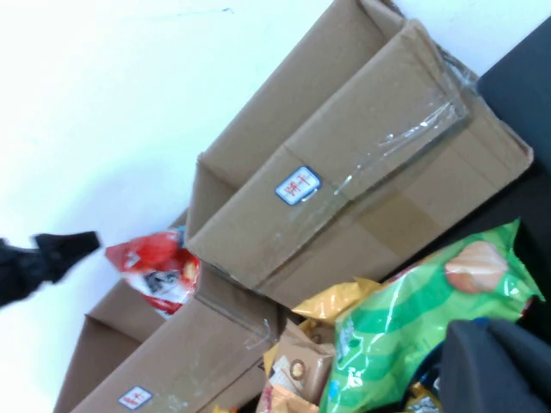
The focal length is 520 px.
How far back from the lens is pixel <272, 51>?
60.3 centimetres
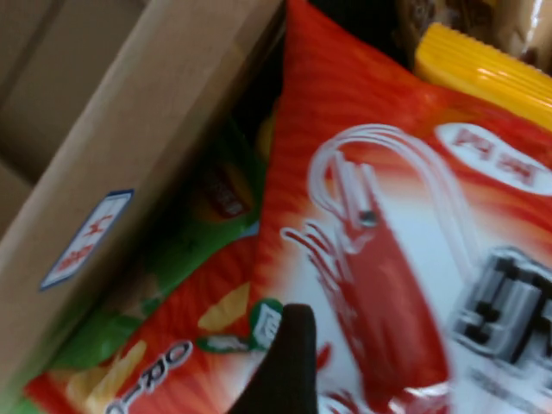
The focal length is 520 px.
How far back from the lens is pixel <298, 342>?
9.2 centimetres
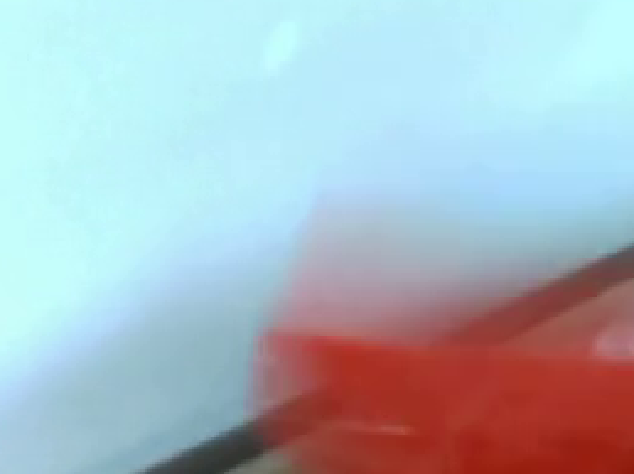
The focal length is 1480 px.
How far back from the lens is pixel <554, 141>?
24.4 centimetres
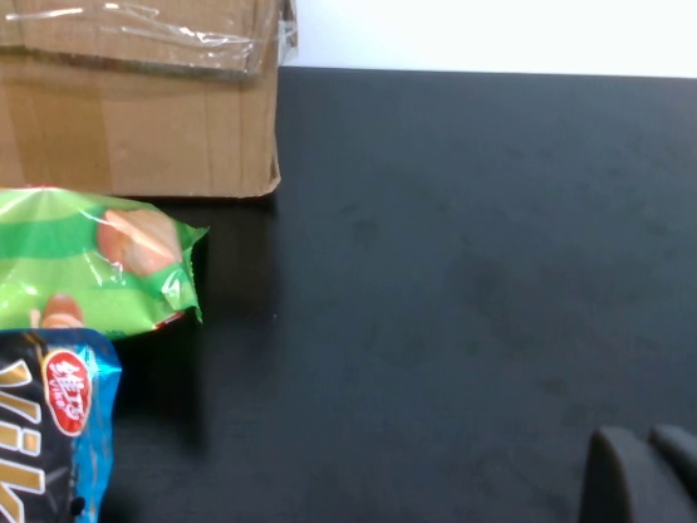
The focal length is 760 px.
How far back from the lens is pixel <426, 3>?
62.3 centimetres
